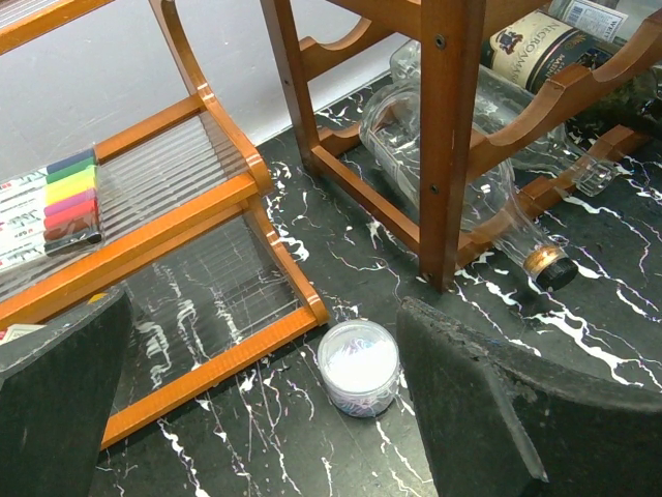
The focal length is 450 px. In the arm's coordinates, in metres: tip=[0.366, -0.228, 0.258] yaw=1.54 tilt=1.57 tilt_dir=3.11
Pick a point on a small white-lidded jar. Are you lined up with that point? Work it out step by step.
Small white-lidded jar: at (358, 359)
Spot straight below the gripper: (339, 478)
Gap right in the picture ≈ 0.026 m
Gap up in the picture ≈ 0.067 m
Picture right, in the arm's axes = (cos(yaw), sin(yaw)) = (cos(1.54), sin(1.54)) = (0.031, 1.000)
Picture up, in the arm's axes = (-sin(yaw), cos(yaw)) = (-1.000, 0.031)
Move = gap right * picture right + gap up * picture up = 0.026 * (0.031, 1.000) + 0.067 * (-1.000, 0.031) = (-0.066, 0.028) m
New position = tip + move = (0.366, -0.228) + (-0.066, 0.028) = (0.300, -0.200) m
Length of the move = sqrt((-0.066)^2 + 0.028^2) = 0.072 m
Lined up (within 0.02 m)? 0.072 >= 0.02, so no
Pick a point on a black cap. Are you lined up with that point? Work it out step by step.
Black cap: at (560, 273)
Spot straight below the gripper: (339, 478)
Gap right in the picture ≈ 0.181 m
Gap up in the picture ≈ 0.115 m
Picture right, in the arm's axes = (cos(yaw), sin(yaw)) = (cos(1.54), sin(1.54)) = (0.031, 1.000)
Picture up, in the arm's axes = (-sin(yaw), cos(yaw)) = (-1.000, 0.031)
Move = gap right * picture right + gap up * picture up = 0.181 * (0.031, 1.000) + 0.115 * (-1.000, 0.031) = (-0.109, 0.185) m
New position = tip + move = (0.366, -0.228) + (-0.109, 0.185) = (0.257, -0.043) m
Length of the move = sqrt((-0.109)^2 + 0.185^2) = 0.215 m
Lined up (within 0.02 m)? 0.215 >= 0.02, so no
